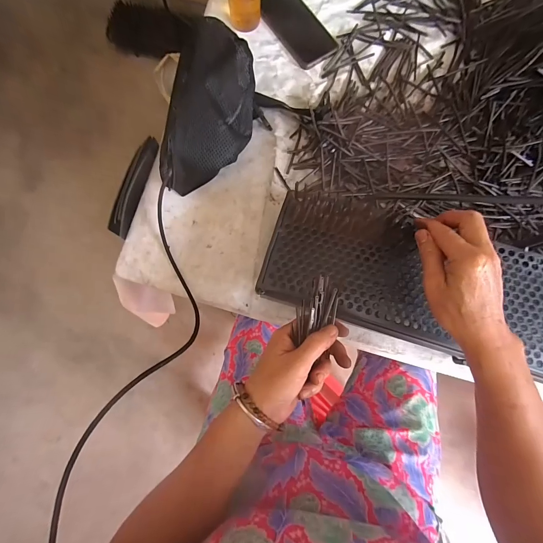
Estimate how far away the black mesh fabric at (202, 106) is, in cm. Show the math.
Endpoints: (217, 19), (183, 196)
True span ≈ 26.7 cm
Span in the image = √((217 - 183)² + (196 - 19)²) = 180 px
Focal length ≈ 290 px
Depth = focal length · true span / span in the image = 290 · 26.7 / 180 = 43.0 cm
